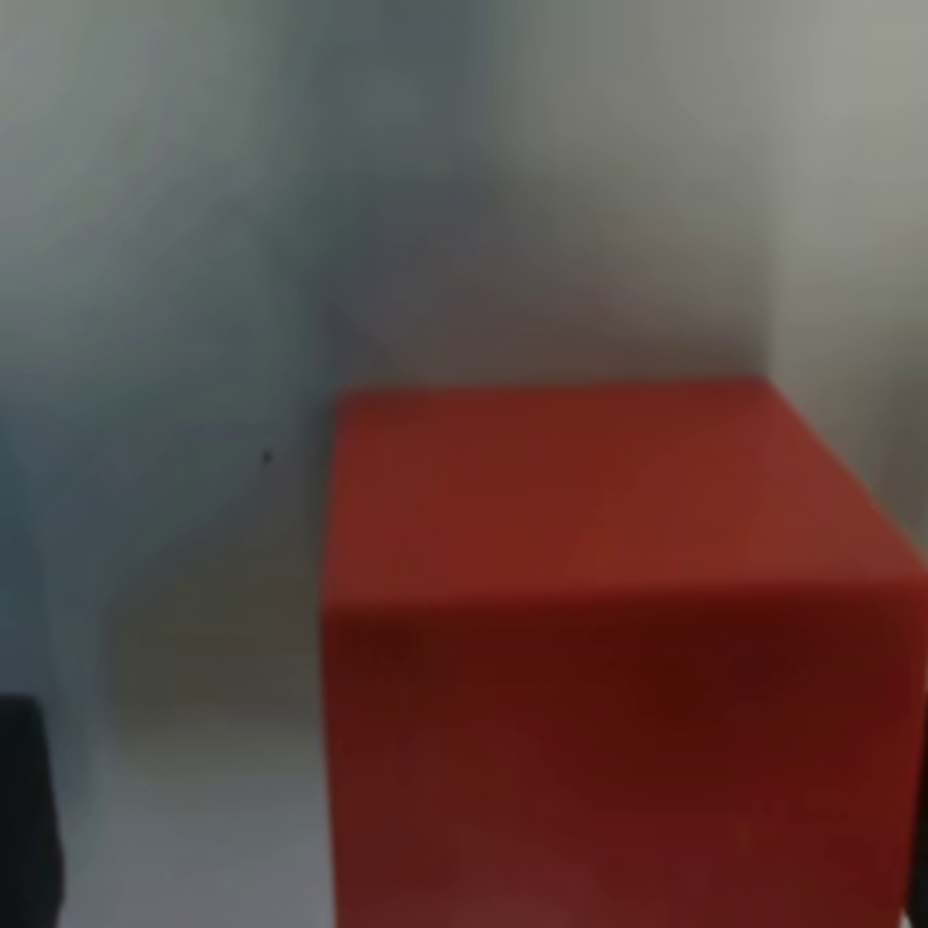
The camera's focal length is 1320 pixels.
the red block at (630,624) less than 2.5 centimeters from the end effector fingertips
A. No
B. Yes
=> A
